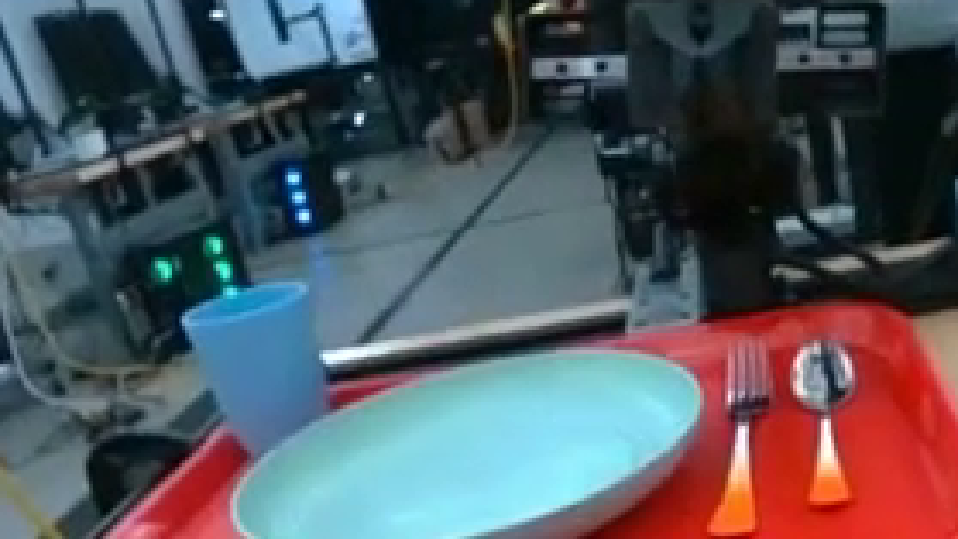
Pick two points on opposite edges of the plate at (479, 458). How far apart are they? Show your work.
Actual size ≈ 23.9 cm
Edges: (237, 528), (703, 412)
Apparent size = √((703 - 237)² + (528 - 412)²) = 480 px
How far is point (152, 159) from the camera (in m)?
4.636
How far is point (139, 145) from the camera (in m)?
4.530
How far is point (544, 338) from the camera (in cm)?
82.1
